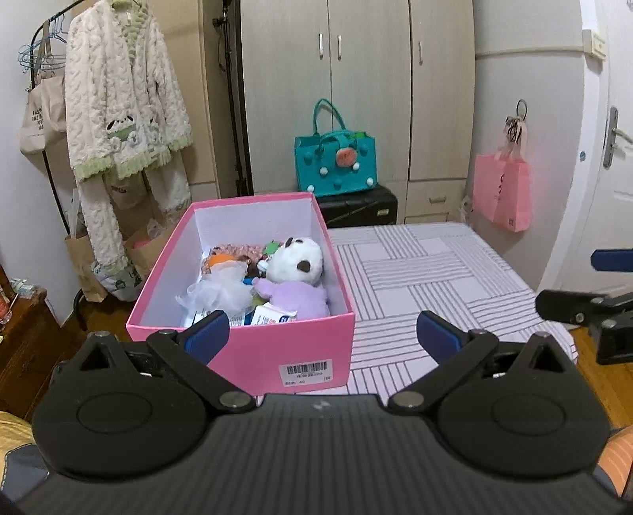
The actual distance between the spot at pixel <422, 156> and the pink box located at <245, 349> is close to one hundred twenty-five centimetres.
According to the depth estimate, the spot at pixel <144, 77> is eighty centimetres from the camera.
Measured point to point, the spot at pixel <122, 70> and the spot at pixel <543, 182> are one hundred forty-seven centimetres apart.
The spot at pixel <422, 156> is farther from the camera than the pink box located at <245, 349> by one hundred two centimetres.
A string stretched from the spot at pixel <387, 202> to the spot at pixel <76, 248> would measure one hundred thirty-seven centimetres.
